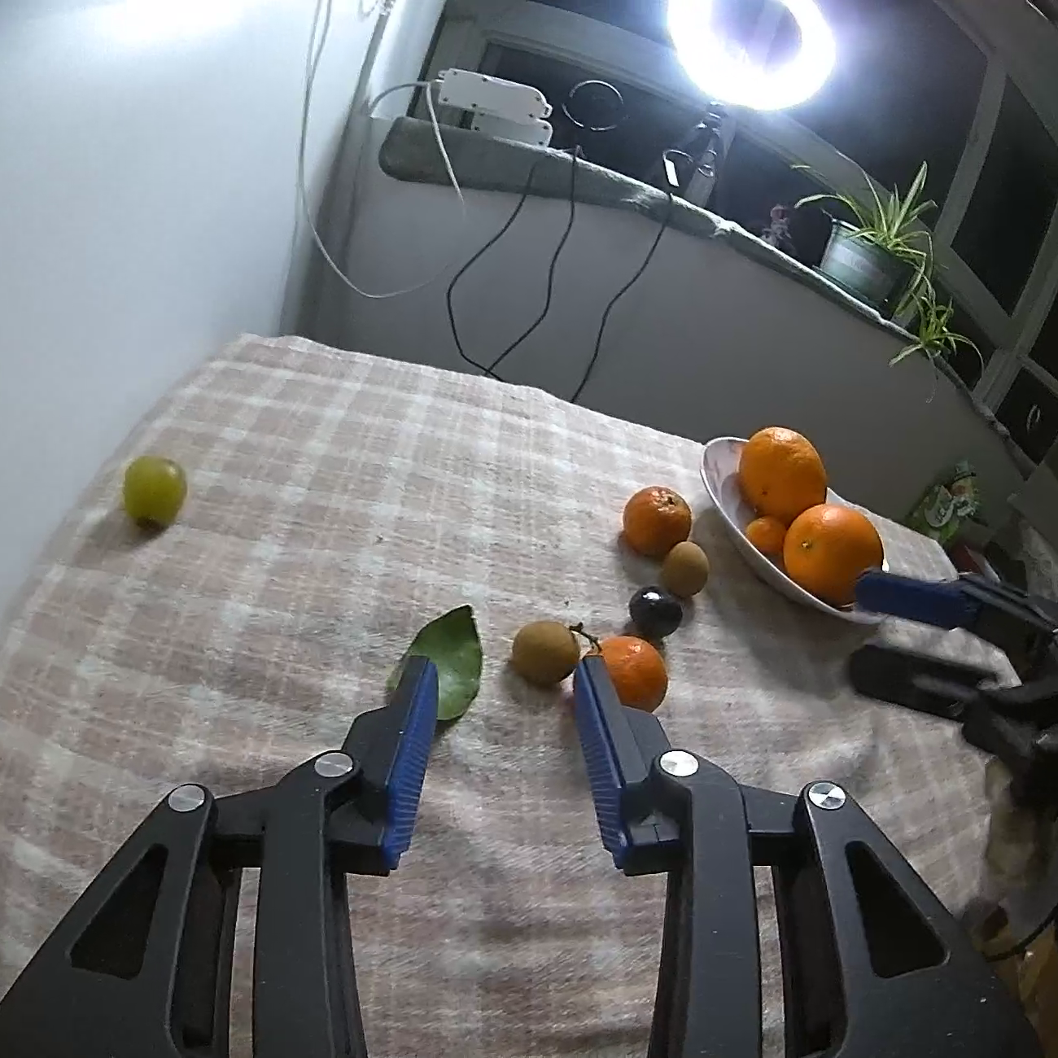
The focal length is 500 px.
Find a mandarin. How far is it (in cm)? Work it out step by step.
Position in the image: (657, 521)
Endpoints: (625, 546), (683, 498)
Apparent span = sqrt((683 - 625)^2 + (546 - 498)^2) = 75 px
True span ≈ 4.2 cm
Distance = focal length * true span / apparent span = 500 * 4.2 / 75 = 28.0 cm
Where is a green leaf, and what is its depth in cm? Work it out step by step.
Position in the image: (449, 662)
Endpoints: (432, 619), (473, 701)
Apparent span = sqrt((473 - 432)^2 + (701 - 619)^2) = 92 px
True span ≈ 3.6 cm
Distance = focal length * true span / apparent span = 500 * 3.6 / 92 = 19.6 cm
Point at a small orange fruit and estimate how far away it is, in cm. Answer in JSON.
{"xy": [767, 534], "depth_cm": 29.3}
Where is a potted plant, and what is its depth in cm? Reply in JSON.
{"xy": [870, 247], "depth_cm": 52.7}
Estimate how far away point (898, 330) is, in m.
0.57
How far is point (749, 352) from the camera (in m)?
0.62
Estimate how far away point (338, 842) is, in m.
0.07
